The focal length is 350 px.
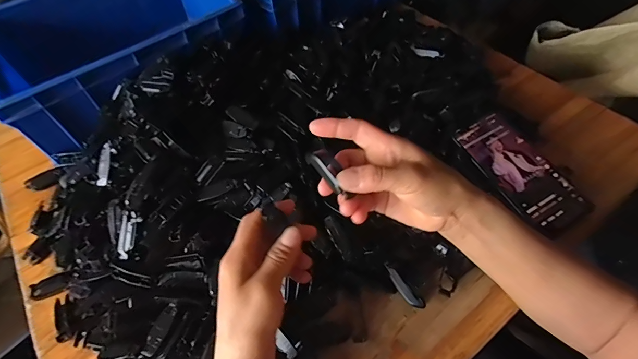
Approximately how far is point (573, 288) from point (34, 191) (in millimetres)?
635

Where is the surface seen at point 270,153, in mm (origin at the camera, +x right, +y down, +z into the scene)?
(-56, -30, 407)

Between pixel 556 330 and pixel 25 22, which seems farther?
pixel 25 22

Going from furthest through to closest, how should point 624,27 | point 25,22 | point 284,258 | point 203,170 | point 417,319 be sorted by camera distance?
1. point 624,27
2. point 25,22
3. point 203,170
4. point 417,319
5. point 284,258

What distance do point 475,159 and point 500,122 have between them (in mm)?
69

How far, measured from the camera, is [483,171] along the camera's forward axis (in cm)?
41.9

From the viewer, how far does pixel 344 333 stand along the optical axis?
0.345 meters

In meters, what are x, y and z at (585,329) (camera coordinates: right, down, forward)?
(0.234, 0.131, 0.307)

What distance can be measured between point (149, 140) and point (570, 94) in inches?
22.97

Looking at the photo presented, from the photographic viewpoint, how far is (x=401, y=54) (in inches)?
20.24

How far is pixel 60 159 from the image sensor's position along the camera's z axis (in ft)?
1.559

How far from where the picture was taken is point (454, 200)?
0.914 feet

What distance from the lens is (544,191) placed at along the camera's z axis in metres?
0.407

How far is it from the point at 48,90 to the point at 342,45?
37.7 cm

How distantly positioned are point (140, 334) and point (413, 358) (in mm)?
260

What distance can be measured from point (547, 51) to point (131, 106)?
777mm

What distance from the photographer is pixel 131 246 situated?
362 millimetres

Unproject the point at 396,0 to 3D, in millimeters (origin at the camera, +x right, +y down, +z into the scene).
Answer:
(151, -348, 680)

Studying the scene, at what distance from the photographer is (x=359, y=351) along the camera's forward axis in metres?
0.337

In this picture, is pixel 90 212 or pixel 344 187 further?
pixel 90 212

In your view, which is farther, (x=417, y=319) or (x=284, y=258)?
(x=417, y=319)

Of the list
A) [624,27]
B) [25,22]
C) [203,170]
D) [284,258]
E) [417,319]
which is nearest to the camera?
[284,258]

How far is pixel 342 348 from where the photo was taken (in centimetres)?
33.8
